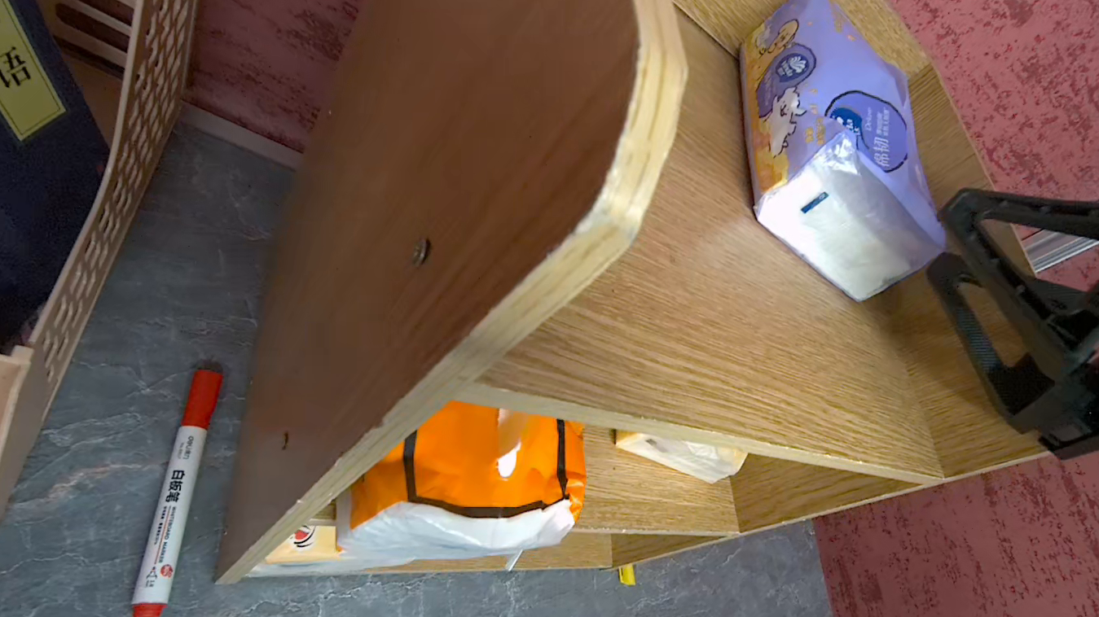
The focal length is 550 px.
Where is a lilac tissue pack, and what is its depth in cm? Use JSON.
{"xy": [842, 199], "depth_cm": 26.5}
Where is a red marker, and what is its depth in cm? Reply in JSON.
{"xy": [153, 585], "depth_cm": 31.2}
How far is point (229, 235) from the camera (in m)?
0.428
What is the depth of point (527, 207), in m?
0.104
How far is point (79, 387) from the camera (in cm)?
33.6
